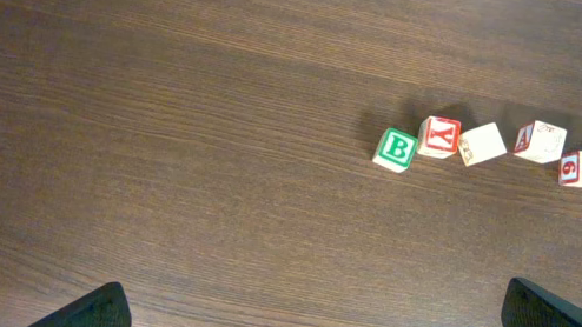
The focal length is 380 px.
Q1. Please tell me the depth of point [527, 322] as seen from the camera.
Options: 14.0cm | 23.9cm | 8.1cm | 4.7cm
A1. 8.1cm

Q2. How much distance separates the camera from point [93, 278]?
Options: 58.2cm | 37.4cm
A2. 37.4cm

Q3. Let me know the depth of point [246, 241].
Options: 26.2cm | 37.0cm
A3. 37.0cm

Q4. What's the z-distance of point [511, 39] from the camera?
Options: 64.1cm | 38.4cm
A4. 38.4cm

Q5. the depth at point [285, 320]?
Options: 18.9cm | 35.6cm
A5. 35.6cm

